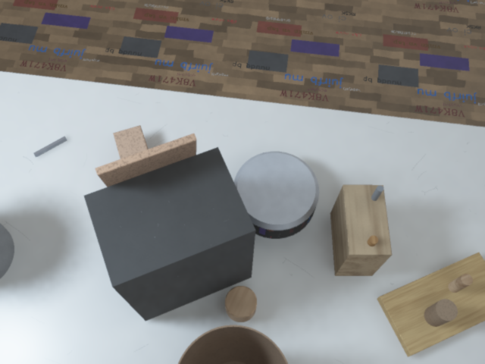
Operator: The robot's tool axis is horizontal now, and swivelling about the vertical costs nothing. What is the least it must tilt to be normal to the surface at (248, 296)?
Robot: 90 degrees.
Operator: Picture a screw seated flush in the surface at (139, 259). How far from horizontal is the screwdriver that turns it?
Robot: 90 degrees.
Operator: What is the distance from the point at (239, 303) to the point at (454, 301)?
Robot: 20 centimetres.
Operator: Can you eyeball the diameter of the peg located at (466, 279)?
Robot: 1 centimetre.
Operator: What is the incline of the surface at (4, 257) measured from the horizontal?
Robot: 87 degrees.
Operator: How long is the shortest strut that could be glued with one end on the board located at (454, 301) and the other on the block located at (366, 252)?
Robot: 2 centimetres.
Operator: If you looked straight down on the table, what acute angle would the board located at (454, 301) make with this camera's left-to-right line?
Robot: 23 degrees.
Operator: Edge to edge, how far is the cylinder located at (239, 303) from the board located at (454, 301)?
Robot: 12 centimetres.
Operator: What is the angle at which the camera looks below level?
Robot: 65 degrees.
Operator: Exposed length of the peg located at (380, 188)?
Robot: 2 centimetres.
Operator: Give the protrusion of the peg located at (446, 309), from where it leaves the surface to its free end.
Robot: 3 centimetres.
